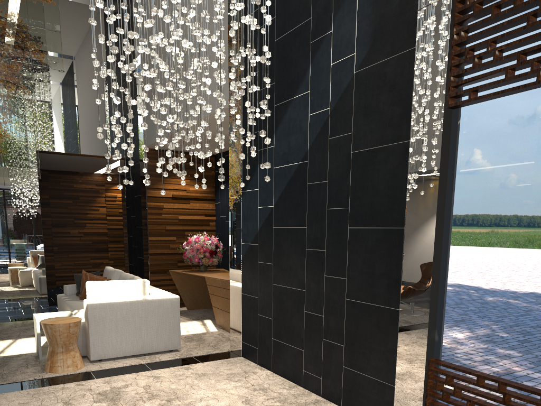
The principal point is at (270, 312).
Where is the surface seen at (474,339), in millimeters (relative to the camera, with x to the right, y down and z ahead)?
(1199, 156, 2675)

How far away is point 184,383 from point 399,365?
2.09 m

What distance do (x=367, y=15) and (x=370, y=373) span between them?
8.37 feet

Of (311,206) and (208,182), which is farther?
(208,182)

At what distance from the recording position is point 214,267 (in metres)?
8.71

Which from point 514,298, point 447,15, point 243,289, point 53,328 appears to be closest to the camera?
point 514,298

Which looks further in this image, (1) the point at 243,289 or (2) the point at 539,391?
(1) the point at 243,289

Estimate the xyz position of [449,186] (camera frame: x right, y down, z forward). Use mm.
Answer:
(1058, -746, 2695)

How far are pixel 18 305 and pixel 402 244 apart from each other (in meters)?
7.59

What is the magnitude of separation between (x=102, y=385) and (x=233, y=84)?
9.37 feet

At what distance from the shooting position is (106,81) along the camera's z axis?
8.49 metres

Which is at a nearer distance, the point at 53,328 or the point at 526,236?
the point at 526,236

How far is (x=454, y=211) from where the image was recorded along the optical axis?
8.91 ft

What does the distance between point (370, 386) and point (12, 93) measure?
7.07 meters

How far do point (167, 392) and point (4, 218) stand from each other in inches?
232

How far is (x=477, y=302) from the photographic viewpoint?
8.65ft

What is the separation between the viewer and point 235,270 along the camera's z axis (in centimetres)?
522

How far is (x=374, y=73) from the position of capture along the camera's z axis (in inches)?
125

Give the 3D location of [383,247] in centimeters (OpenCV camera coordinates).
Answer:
(80, -46, 323)

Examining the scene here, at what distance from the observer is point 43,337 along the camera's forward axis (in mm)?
6094

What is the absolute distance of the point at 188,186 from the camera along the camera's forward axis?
8215mm

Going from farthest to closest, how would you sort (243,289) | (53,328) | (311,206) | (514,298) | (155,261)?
1. (155,261)
2. (243,289)
3. (53,328)
4. (311,206)
5. (514,298)

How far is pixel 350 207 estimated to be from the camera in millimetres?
3493
